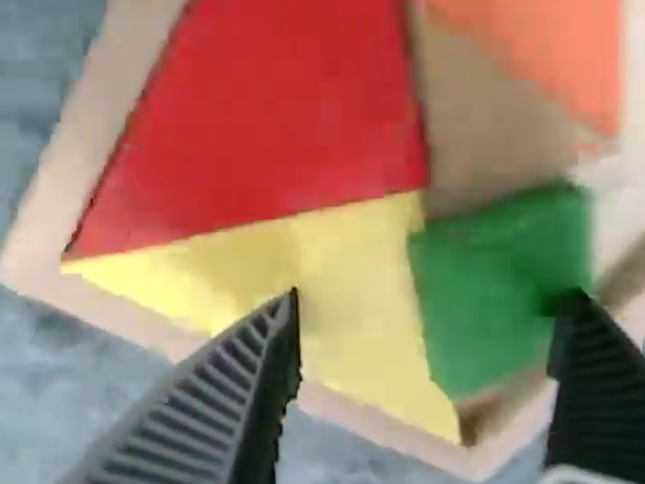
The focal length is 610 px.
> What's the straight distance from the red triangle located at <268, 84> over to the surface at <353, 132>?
About 17 mm
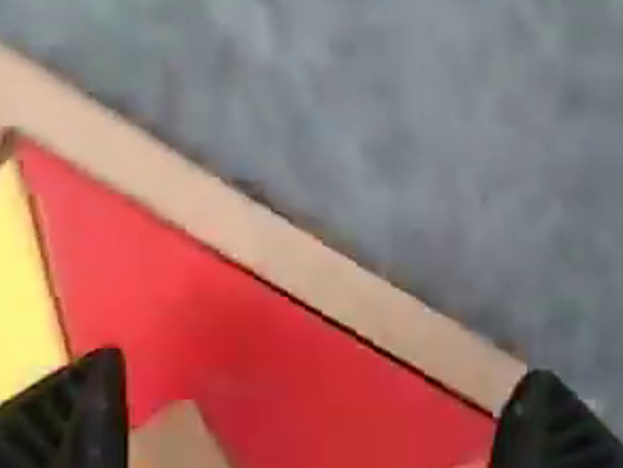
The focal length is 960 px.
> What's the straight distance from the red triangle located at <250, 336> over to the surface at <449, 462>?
About 40 mm
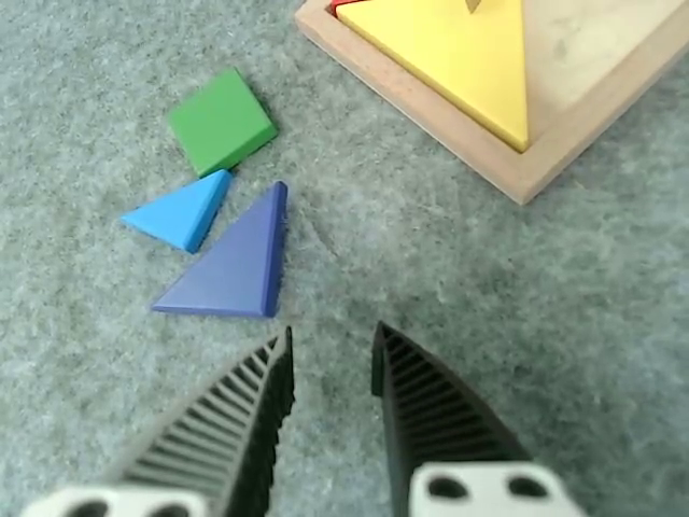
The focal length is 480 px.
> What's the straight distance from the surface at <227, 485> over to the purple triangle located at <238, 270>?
About 90 mm
